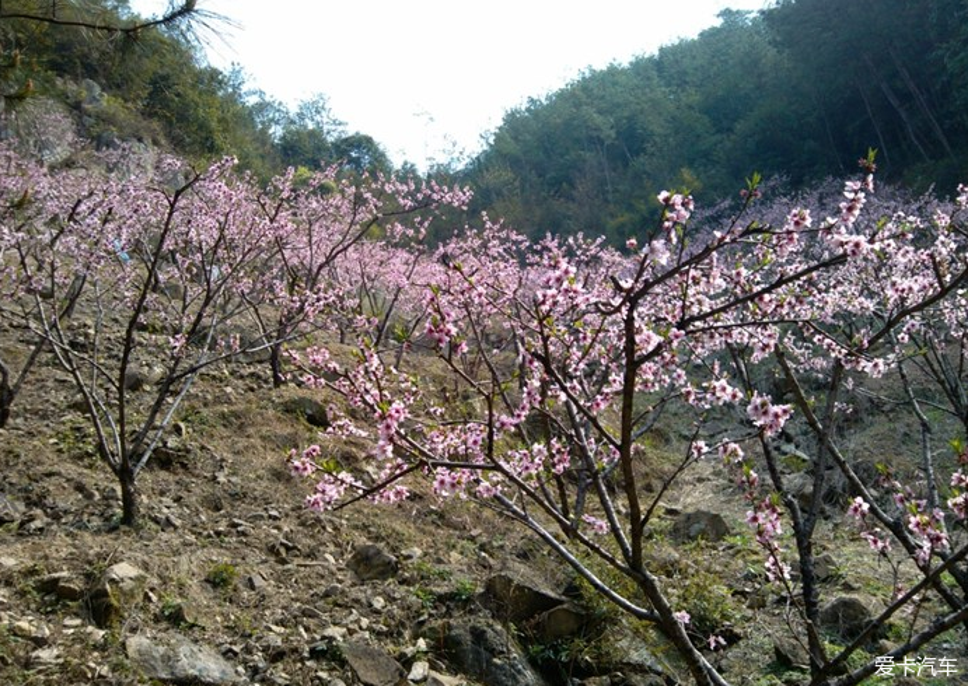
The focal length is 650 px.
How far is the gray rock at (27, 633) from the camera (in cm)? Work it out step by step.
Opposite edges: (11, 623), (50, 636)
Physical size ≈ 22.4 cm
Apparent size = √((50 − 11)² + (636 − 623)²) = 41 px
Distance from the camera = focal length × physical size / apparent size = 650 × 22.4 / 41 = 355.1 cm
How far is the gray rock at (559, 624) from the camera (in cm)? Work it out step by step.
Opposite edges: (538, 631), (588, 613)
Physical size ≈ 37.8 cm
Apparent size = √((588 − 538)² + (631 − 613)²) = 53 px
Distance from the camera = focal length × physical size / apparent size = 650 × 37.8 / 53 = 463.6 cm
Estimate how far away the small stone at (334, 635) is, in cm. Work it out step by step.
Opposite edges: (322, 630), (347, 637)
Physical size ≈ 16.7 cm
Apparent size = √((347 − 322)² + (637 − 630)²) = 26 px
Distance from the camera = focal length × physical size / apparent size = 650 × 16.7 / 26 = 417.5 cm
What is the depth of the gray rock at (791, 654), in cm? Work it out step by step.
Opposite edges: (773, 653), (807, 653)
Physical size ≈ 23.9 cm
Apparent size = 807 − 773 = 34 px
Distance from the camera = focal length × physical size / apparent size = 650 × 23.9 / 34 = 456.9 cm
